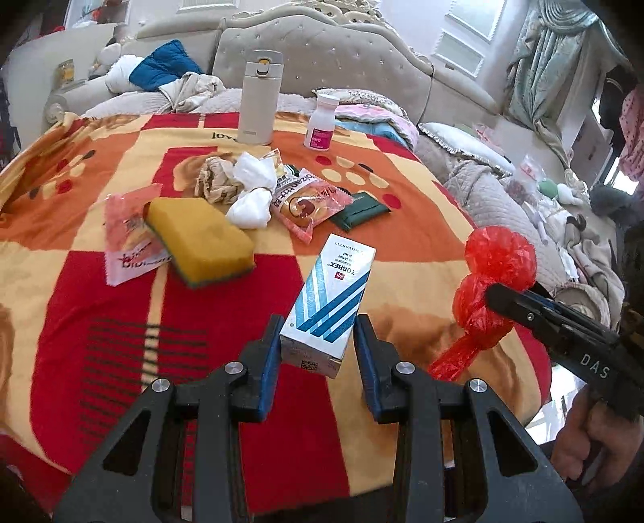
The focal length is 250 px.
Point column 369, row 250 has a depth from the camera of 13.9 centimetres.
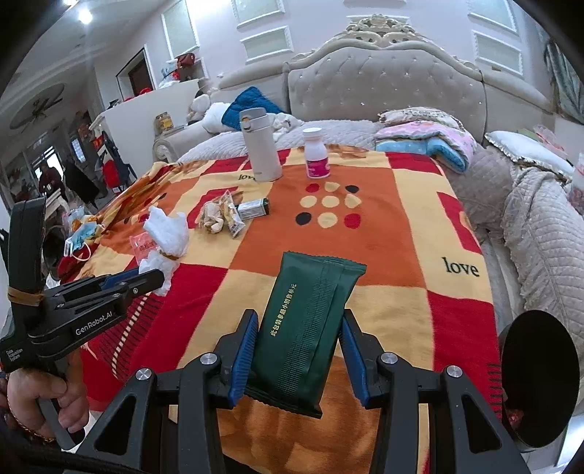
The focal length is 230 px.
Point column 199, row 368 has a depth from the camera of 6.9 centimetres.
